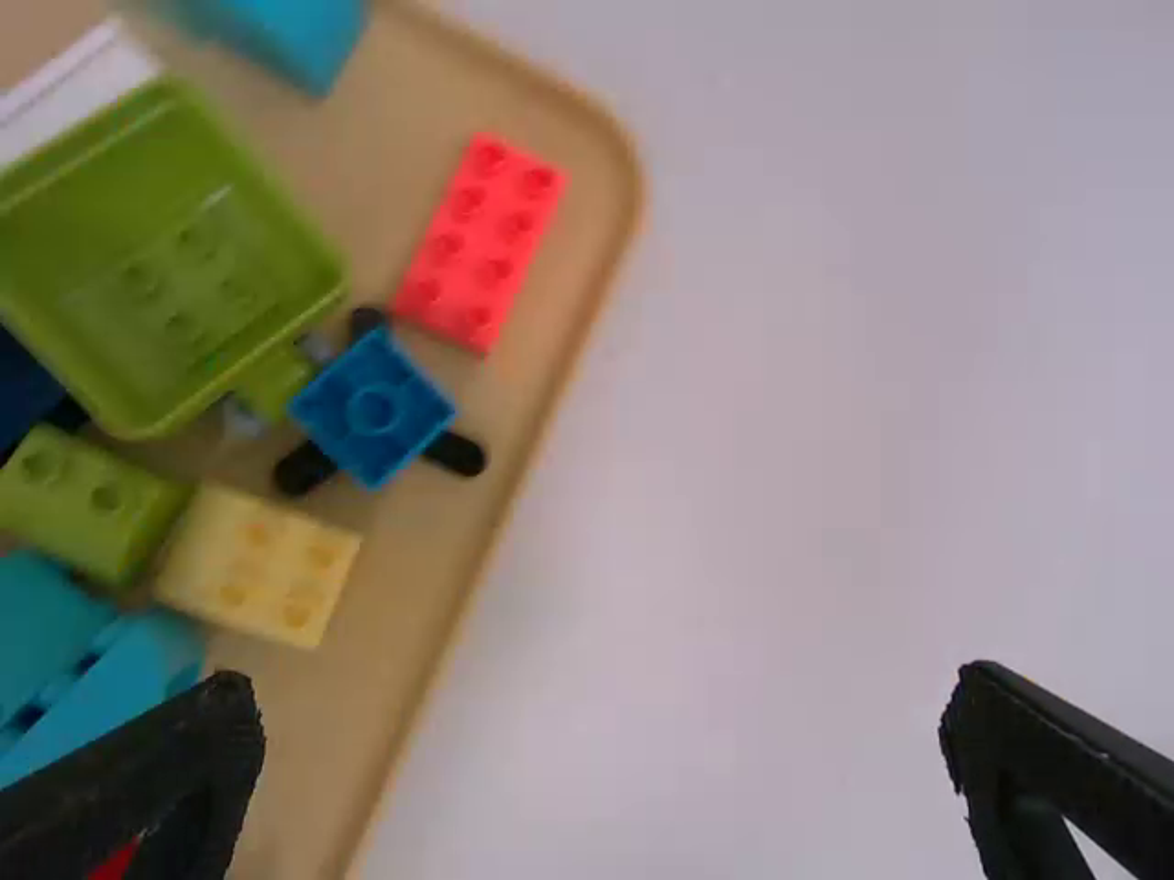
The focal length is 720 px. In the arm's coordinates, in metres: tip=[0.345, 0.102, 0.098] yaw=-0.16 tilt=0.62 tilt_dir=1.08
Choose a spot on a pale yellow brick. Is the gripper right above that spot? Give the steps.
Pale yellow brick: pixel (257, 565)
Where the gripper would land: (508, 611)
Gap right in the image ≈ -0.067 m
Gap up in the image ≈ 0.014 m
Image right, in the arm's axes = (cos(yaw), sin(yaw)) = (cos(-0.16), sin(-0.16)) = (0.987, -0.159)
Image up, in the arm's axes = (-sin(yaw), cos(yaw)) = (0.159, 0.987)
Move = gap right × image right + gap up × image up = -0.067 × (0.987, -0.159) + 0.014 × (0.159, 0.987) = (-0.064, 0.024) m
Target = tip + move = (0.345, 0.102) + (-0.064, 0.024) = (0.281, 0.126) m
Distance to move = √((-0.064)² + 0.024²) = 0.068 m
Lined up (within 0.02 m)? 0.068 ≥ 0.02, so no
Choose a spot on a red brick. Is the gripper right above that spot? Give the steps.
Red brick: pixel (481, 244)
Where the gripper would land: (508, 611)
Gap right in the image ≈ -0.012 m
Gap up in the image ≈ 0.110 m
Image right, in the arm's axes = (cos(yaw), sin(yaw)) = (cos(-0.16), sin(-0.16)) = (0.987, -0.159)
Image up, in the arm's axes = (-sin(yaw), cos(yaw)) = (0.159, 0.987)
Move = gap right × image right + gap up × image up = -0.012 × (0.987, -0.159) + 0.110 × (0.159, 0.987) = (0.006, 0.110) m
Target = tip + move = (0.345, 0.102) + (0.006, 0.110) = (0.351, 0.212) m
Distance to move = √(0.006² + 0.110²) = 0.110 m
Lined up (within 0.02 m)? 0.110 ≥ 0.02, so no
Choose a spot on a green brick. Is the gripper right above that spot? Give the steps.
Green brick: pixel (90, 505)
Where the gripper would land: (508, 611)
Gap right in the image ≈ -0.102 m
Gap up in the image ≈ 0.030 m
Image right, in the arm's axes = (cos(yaw), sin(yaw)) = (cos(-0.16), sin(-0.16)) = (0.987, -0.159)
Image up, in the arm's axes = (-sin(yaw), cos(yaw)) = (0.159, 0.987)
Move = gap right × image right + gap up × image up = -0.102 × (0.987, -0.159) + 0.030 × (0.159, 0.987) = (-0.096, 0.046) m
Target = tip + move = (0.345, 0.102) + (-0.096, 0.046) = (0.249, 0.148) m
Distance to move = √((-0.096)² + 0.046²) = 0.106 m
Lined up (within 0.02 m)? 0.106 ≥ 0.02, so no
